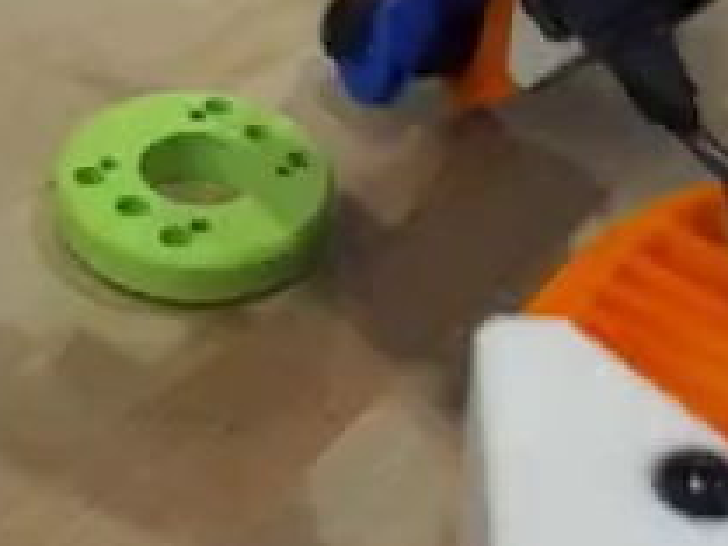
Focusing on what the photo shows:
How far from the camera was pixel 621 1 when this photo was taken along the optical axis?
0.269 m

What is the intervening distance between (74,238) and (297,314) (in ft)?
0.236

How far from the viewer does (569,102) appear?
1.662 feet

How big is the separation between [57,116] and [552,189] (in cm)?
18.0

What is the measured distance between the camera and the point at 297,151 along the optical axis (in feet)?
1.391

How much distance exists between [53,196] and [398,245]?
0.113m

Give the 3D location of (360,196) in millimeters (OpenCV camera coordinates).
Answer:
(-1, -27, 443)

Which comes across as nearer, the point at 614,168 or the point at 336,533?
the point at 336,533

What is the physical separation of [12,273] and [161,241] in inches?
1.84

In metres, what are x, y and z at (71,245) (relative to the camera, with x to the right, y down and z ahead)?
(-0.090, -0.009, 0.395)

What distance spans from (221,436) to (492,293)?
10.8 centimetres

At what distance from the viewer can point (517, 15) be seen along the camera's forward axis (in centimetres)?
43.5

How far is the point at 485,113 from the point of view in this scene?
0.492 m

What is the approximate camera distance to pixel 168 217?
0.390 metres

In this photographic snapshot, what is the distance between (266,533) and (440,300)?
0.349ft

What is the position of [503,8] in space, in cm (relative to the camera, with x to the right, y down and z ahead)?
(5.0, -9.5, 44.9)

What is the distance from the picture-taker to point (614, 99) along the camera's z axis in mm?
513

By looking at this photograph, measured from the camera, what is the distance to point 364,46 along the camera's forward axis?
1.428ft

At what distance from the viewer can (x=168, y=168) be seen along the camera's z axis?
42.7cm
